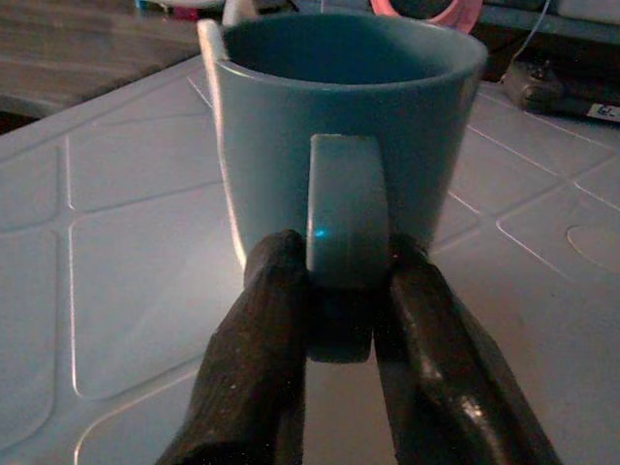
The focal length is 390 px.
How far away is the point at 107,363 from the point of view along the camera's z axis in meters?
0.124

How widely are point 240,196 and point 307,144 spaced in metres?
0.035

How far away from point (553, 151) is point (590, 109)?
0.101 metres

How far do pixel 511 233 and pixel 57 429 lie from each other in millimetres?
216

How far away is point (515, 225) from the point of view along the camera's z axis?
0.224 meters

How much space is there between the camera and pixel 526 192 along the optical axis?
26.0 cm

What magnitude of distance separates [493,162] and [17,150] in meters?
0.316

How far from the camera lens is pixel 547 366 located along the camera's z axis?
0.144 m

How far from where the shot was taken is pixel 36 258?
0.158 m

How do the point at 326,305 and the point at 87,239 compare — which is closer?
the point at 326,305

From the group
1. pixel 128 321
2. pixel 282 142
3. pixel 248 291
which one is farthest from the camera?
pixel 128 321

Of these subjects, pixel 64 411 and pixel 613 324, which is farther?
pixel 613 324

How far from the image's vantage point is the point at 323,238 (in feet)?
0.244

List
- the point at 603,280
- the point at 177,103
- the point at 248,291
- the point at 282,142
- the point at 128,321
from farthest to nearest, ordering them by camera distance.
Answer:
the point at 177,103 > the point at 603,280 > the point at 128,321 > the point at 282,142 > the point at 248,291

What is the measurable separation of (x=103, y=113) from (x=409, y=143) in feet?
0.870

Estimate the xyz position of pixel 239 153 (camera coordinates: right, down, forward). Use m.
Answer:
(-0.019, -0.020, 0.109)

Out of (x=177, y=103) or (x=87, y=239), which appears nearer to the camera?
(x=87, y=239)

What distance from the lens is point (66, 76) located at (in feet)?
1.119

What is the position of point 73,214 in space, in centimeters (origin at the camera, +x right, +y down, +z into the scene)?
(-11.1, -0.6, 18.5)

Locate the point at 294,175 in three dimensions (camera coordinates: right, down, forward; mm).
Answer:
(-4, -13, 100)

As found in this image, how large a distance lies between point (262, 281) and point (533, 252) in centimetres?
18.3

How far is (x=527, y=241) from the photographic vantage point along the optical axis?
21.1cm

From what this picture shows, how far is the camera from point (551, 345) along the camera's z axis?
15.3 cm
